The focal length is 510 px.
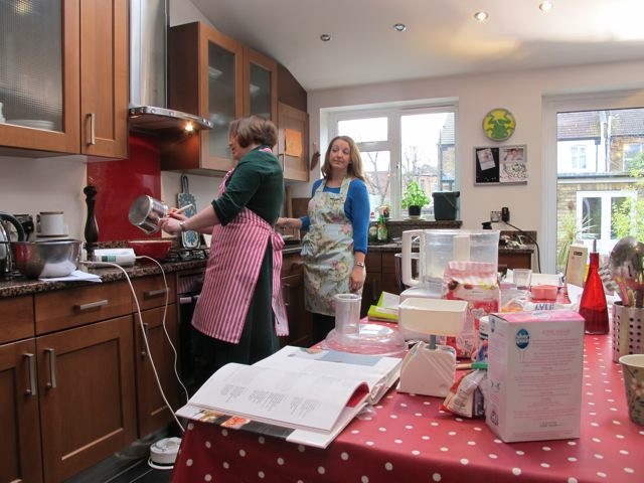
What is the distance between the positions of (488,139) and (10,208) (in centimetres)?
298

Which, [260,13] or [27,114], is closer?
[27,114]

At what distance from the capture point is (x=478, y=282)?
3.62 ft

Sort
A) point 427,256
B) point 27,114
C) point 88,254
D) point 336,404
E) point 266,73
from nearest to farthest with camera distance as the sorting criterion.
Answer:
1. point 336,404
2. point 427,256
3. point 27,114
4. point 88,254
5. point 266,73

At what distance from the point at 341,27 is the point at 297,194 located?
1.38 m

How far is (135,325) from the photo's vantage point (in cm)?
205

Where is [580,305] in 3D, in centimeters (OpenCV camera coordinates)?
(68, 17, 135)

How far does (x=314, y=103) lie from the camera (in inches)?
163

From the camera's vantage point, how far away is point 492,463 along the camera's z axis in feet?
2.09

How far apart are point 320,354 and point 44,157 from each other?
1.86 metres

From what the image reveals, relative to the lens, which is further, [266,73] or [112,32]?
[266,73]

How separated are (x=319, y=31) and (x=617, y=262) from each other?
279 centimetres

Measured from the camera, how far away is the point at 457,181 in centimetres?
389

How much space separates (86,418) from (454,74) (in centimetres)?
320

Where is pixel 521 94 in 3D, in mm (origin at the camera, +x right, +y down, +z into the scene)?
(1401, -1034, 3572)

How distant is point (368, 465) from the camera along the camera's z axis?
68 cm

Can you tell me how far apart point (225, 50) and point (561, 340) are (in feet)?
9.36

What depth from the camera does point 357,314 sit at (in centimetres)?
117

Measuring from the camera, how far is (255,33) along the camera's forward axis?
3438 mm

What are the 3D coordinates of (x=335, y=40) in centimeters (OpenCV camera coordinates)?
(9, -135, 343)

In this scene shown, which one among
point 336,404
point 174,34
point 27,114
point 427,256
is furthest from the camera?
point 174,34

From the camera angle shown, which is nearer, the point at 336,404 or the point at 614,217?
the point at 336,404

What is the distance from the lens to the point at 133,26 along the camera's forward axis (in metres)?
2.41
